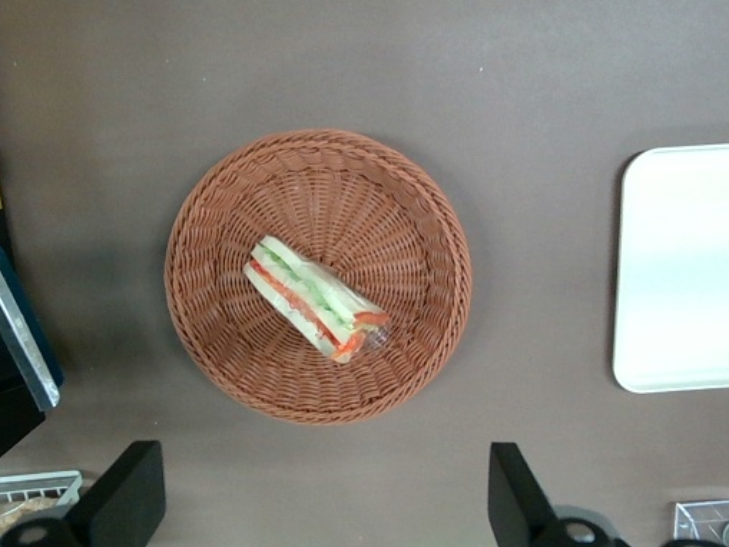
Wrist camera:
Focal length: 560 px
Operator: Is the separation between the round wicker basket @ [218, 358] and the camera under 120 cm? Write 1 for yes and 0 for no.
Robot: 1
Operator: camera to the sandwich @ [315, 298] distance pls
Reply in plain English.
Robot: Along the camera's viewing axis, the sandwich @ [315, 298] is 49.1 cm out.
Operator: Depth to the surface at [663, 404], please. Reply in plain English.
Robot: The camera is separated from the surface at [663, 404] by 62.1 cm.
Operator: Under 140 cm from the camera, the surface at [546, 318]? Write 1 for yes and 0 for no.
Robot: 1
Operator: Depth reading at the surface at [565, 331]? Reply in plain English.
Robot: The surface at [565, 331] sits 59.9 cm from the camera.
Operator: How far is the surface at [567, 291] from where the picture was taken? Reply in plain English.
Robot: The estimated depth of the surface at [567, 291] from the camera is 58.7 cm.
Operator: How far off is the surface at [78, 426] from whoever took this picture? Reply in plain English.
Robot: The distance from the camera to the surface at [78, 426] is 63.6 cm.
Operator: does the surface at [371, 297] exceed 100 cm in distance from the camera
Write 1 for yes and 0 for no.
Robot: 0
